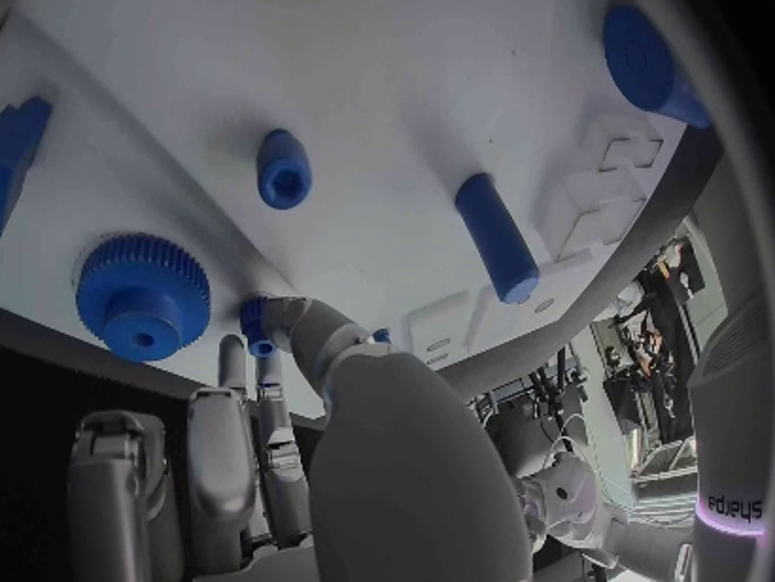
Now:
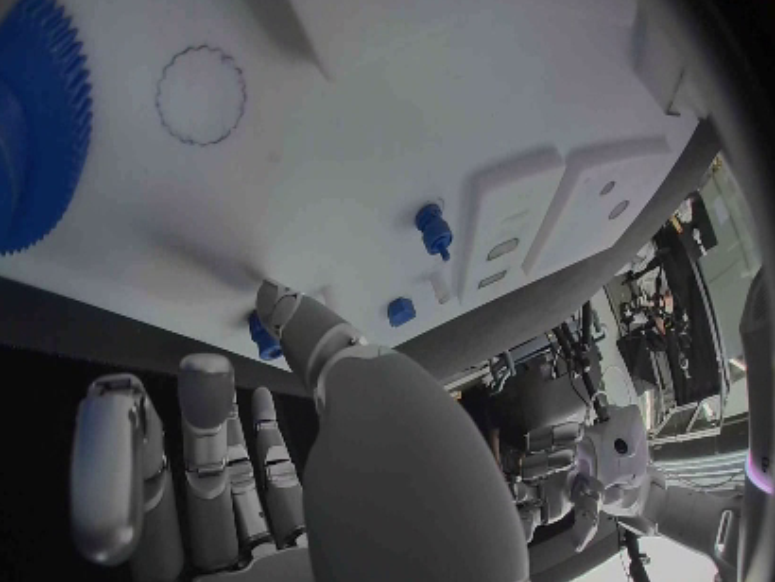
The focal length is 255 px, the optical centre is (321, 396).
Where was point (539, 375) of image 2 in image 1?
[522, 413]
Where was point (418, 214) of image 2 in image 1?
[372, 337]
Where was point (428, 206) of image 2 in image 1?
[377, 333]
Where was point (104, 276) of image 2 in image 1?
[190, 367]
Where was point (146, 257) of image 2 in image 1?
[216, 361]
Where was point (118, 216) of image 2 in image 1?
[208, 345]
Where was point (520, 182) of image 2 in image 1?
[439, 316]
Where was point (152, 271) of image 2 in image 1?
[217, 366]
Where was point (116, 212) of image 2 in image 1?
[207, 344]
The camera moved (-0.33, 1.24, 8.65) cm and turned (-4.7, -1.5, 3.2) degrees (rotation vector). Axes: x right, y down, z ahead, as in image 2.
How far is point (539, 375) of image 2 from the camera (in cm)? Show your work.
Match in image 1: (522, 413)
Lens distortion: too large to triangulate
Estimated depth ≈ 114.9 cm
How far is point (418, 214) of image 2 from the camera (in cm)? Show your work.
Match in image 1: (372, 337)
Lens distortion: too large to triangulate
Estimated depth ≈ 10.0 cm
